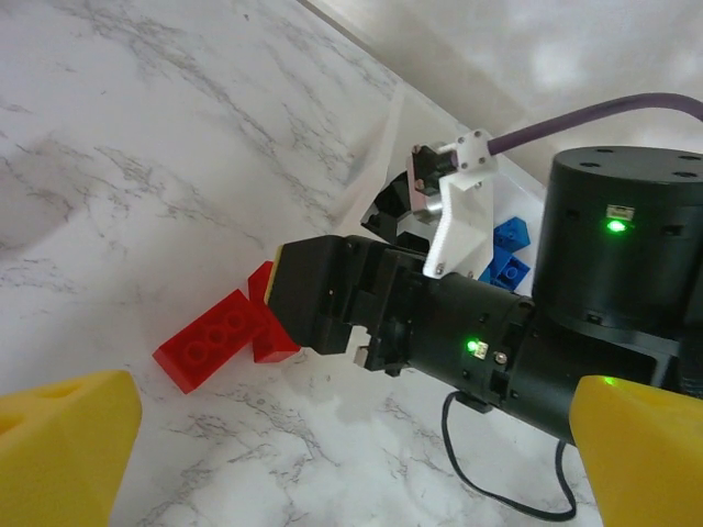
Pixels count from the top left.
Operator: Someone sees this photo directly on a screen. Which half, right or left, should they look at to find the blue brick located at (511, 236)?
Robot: right
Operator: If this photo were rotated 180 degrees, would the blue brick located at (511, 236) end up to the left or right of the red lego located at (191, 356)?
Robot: left
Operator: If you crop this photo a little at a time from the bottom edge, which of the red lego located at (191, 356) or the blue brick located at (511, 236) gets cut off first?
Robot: the red lego
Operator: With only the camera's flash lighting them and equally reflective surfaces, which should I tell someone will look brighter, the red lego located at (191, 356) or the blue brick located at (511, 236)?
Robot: the red lego
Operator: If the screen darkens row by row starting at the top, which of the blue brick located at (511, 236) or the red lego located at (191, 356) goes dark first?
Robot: the blue brick
